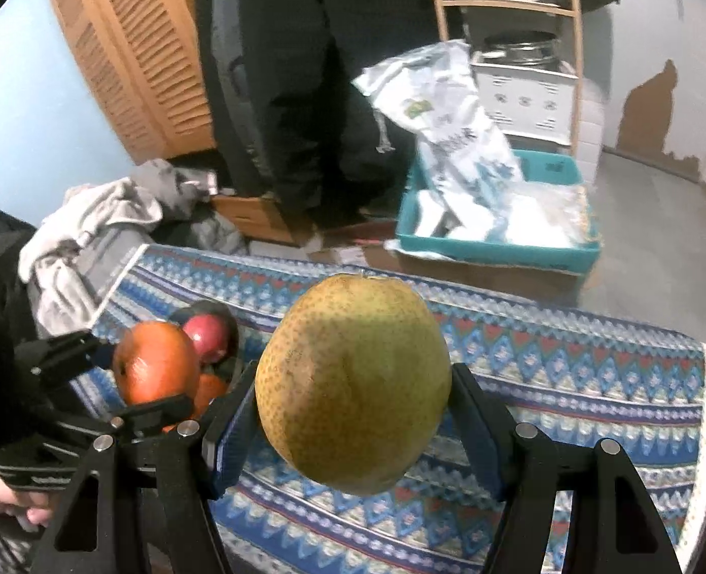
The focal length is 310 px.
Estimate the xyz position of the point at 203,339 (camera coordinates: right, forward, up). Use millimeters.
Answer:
(-203, 388, -71)

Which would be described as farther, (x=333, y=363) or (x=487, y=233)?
(x=487, y=233)

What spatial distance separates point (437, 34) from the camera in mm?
469

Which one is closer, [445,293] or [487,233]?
[445,293]

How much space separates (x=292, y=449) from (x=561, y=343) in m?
0.343

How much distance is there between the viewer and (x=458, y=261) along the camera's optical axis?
48.8 cm

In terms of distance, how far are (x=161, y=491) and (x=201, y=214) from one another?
1122 mm

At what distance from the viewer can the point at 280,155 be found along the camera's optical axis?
0.563 meters

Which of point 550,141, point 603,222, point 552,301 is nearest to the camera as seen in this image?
point 552,301

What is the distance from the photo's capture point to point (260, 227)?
1030 mm

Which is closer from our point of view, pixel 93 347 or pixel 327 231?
pixel 93 347

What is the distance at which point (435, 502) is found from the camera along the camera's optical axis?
25.7cm

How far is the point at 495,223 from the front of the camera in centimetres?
48.5

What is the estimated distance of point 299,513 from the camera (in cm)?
26.8

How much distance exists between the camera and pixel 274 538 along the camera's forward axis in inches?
9.70

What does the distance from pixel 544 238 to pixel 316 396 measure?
48.9cm

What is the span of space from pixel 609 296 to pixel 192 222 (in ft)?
4.402

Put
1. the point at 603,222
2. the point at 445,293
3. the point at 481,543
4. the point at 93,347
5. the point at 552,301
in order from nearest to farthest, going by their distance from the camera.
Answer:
the point at 93,347
the point at 481,543
the point at 445,293
the point at 552,301
the point at 603,222

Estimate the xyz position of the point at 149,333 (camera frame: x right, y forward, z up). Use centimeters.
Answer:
(-11.6, 15.0, -2.6)

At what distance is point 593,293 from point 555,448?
889 mm

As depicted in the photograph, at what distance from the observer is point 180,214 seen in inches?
35.18

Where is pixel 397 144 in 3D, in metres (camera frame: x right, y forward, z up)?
(0.080, 0.523, 0.258)

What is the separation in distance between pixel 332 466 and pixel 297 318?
0.044 metres
